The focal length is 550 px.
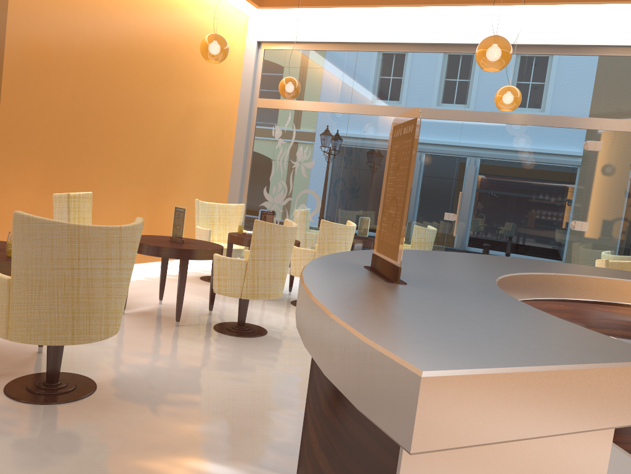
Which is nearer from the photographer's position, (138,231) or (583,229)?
(138,231)

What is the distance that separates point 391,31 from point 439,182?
2.22 m

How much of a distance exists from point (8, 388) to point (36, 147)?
3147 mm

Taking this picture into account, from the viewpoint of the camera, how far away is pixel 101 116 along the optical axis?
20.1 feet

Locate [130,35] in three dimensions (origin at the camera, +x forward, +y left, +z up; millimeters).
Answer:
(6326, 2144, 2329)

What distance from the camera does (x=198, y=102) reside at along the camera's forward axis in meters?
7.69

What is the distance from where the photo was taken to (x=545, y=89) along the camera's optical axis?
6.97m

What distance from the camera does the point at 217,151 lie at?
829cm

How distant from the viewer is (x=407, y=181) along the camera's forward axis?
130 cm

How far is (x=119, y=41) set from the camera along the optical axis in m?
6.18

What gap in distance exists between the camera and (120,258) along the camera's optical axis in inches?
115

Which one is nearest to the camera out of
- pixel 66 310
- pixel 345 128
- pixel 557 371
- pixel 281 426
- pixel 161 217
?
pixel 557 371

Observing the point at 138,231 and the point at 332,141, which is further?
the point at 332,141

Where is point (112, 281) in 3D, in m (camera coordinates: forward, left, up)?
(2.92, 1.08, -0.24)

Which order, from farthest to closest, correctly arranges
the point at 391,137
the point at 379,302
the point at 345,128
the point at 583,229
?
the point at 345,128, the point at 583,229, the point at 391,137, the point at 379,302

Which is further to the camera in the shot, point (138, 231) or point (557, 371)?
point (138, 231)

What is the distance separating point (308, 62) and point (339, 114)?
968mm

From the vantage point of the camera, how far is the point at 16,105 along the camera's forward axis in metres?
5.15

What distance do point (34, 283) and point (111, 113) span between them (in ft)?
13.2

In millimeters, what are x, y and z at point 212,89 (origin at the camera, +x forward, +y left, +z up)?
(7932, 1498, 2142)

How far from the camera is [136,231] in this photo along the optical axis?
301cm

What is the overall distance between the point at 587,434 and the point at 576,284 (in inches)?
55.8

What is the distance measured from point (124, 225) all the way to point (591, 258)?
19.4ft
